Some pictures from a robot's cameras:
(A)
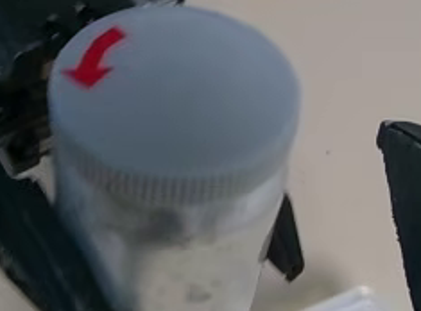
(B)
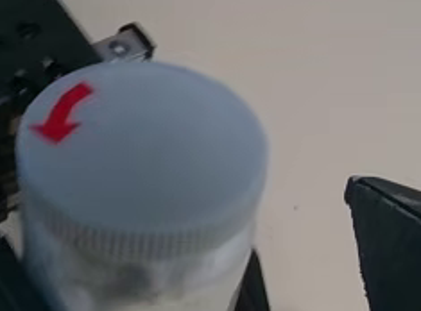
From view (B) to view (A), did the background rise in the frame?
yes
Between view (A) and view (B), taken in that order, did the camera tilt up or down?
up
